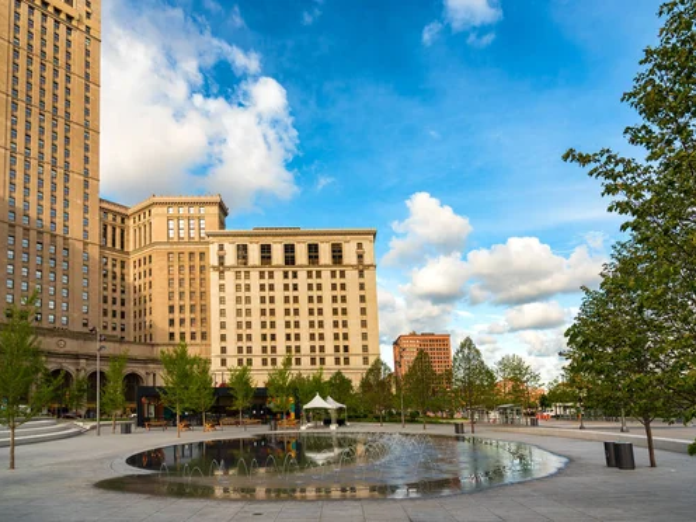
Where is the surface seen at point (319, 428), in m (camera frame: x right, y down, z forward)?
(-3.23, 18.83, 64.52)

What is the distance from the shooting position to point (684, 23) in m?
10.0

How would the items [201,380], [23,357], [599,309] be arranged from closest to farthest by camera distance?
[599,309] < [23,357] < [201,380]

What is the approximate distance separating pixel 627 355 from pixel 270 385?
210 feet

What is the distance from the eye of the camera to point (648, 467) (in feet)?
73.5

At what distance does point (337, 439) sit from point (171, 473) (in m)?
22.7

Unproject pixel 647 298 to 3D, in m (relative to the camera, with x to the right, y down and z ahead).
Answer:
(4.99, 0.62, 9.55)

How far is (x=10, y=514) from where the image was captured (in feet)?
48.7

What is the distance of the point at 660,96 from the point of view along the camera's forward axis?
37.7 feet

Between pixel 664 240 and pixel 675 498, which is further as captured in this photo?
pixel 675 498

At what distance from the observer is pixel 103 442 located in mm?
41836

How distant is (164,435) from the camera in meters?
50.1

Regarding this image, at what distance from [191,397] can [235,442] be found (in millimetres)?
14590

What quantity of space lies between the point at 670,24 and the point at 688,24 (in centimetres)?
87

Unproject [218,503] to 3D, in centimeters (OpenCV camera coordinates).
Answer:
(-372, 693, 1646)

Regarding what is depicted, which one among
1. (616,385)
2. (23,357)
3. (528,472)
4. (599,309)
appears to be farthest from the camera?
(23,357)

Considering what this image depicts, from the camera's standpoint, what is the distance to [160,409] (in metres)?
72.9

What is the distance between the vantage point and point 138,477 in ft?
74.1

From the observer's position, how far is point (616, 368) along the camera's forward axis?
12589 millimetres

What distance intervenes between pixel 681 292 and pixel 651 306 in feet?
4.93

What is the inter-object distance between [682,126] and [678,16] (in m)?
2.07

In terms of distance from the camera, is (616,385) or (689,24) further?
(616,385)
